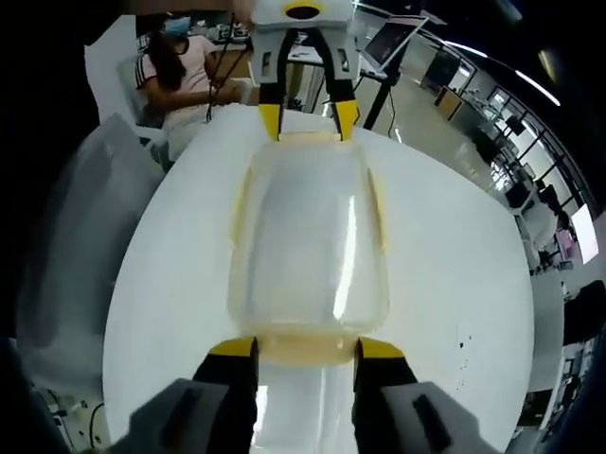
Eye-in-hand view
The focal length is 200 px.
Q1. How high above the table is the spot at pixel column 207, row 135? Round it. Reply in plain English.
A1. The spot at pixel column 207, row 135 is 0 cm above the table.

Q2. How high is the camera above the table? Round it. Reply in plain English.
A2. The lens's height over the table is 25 cm.

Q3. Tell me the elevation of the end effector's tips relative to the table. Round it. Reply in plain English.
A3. The fingertips are 11 cm off the table.

